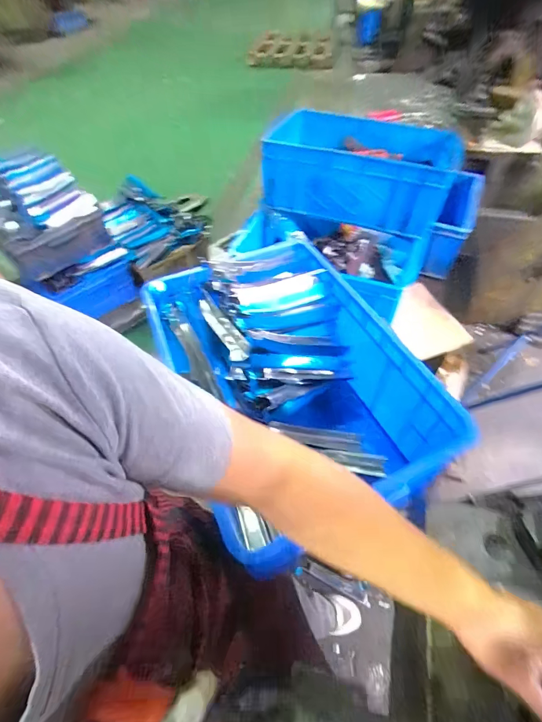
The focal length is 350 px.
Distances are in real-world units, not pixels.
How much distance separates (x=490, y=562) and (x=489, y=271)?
1.28 m

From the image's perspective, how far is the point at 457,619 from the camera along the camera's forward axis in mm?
288

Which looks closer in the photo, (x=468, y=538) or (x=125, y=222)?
(x=468, y=538)

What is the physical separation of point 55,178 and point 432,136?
4.093ft

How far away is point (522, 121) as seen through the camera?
40.66 inches

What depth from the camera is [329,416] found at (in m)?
0.69

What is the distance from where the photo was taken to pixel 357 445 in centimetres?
65.2

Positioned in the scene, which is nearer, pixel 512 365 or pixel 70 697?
pixel 70 697

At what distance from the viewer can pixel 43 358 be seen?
17.4cm

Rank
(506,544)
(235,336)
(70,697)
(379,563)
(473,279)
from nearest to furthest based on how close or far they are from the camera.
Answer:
(70,697) → (379,563) → (506,544) → (235,336) → (473,279)

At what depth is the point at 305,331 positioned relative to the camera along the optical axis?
679 mm

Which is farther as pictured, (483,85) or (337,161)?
(483,85)

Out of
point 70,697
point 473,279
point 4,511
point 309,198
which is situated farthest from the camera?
point 473,279

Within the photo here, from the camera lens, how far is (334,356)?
678 millimetres

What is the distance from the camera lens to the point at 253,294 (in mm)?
670

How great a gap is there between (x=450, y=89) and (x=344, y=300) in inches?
50.00

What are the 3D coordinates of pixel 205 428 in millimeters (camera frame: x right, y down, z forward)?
(-46, 47, 248)

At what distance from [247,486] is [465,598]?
199 mm

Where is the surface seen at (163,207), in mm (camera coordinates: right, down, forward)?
(-512, -730, 1679)

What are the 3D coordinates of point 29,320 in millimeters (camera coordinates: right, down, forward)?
(-122, -21, 178)

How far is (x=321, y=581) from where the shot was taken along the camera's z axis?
1040 mm

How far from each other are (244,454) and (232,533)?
0.14m

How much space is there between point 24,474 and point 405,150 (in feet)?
3.88
